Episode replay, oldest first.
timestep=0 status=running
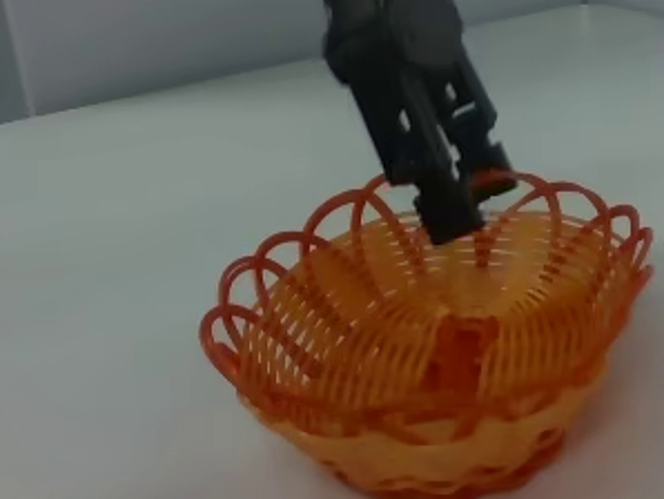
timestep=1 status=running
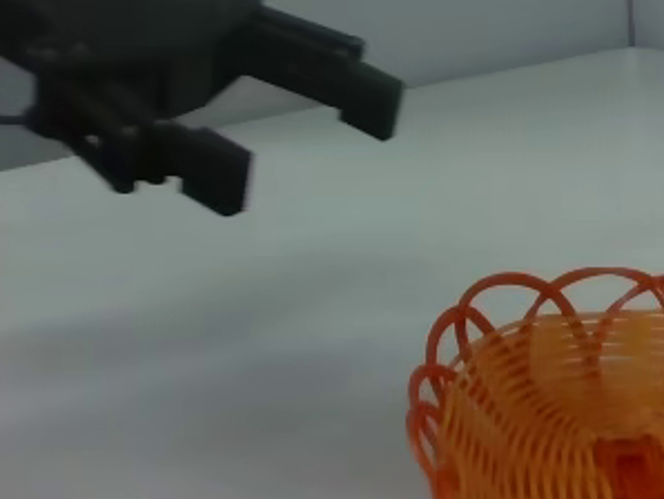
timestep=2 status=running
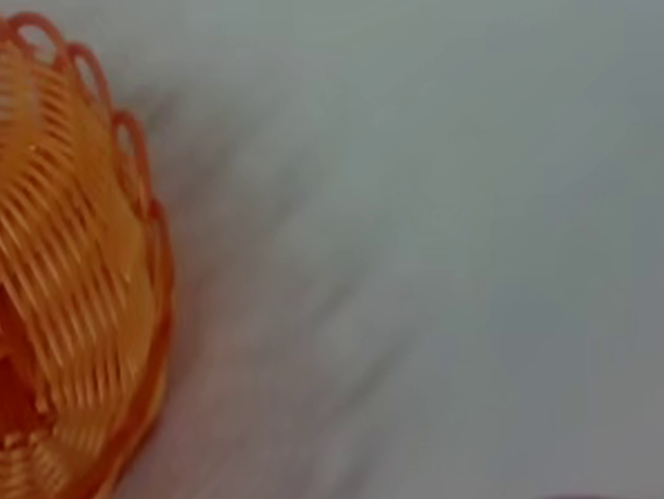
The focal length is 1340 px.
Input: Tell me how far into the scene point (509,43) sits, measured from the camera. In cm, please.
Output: Roughly 35.8 centimeters.
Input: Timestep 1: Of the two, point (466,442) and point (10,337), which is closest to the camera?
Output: Point (466,442).
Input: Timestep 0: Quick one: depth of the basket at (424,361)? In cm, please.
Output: Roughly 40.2 centimeters.
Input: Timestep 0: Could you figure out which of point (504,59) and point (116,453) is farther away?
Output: Point (504,59).
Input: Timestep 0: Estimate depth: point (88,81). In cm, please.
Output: Roughly 86.4 centimeters.
